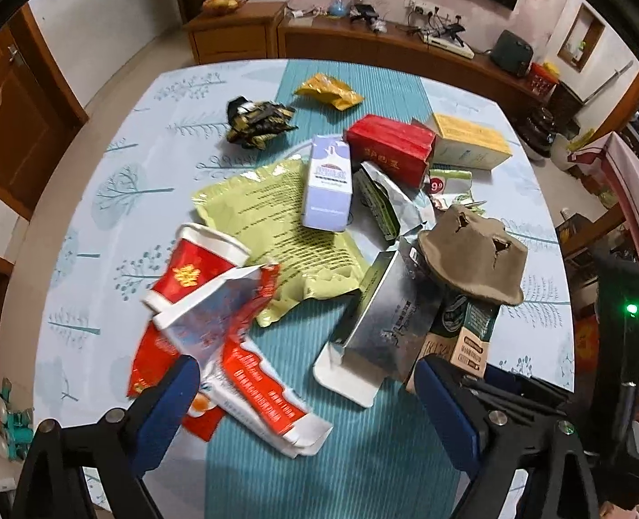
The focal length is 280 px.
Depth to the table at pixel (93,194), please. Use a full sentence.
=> Relative to the camera, the table at pixel (93,194) sits at a depth of 26.1 cm.
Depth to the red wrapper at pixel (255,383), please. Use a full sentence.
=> Relative to the camera, the red wrapper at pixel (255,383) sits at a depth of 17.6 cm.
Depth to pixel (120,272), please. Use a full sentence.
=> Relative to the camera, pixel (120,272) sits at a depth of 22.5 cm.
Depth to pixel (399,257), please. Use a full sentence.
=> Relative to the camera, pixel (399,257) sits at a depth of 21.0 cm.
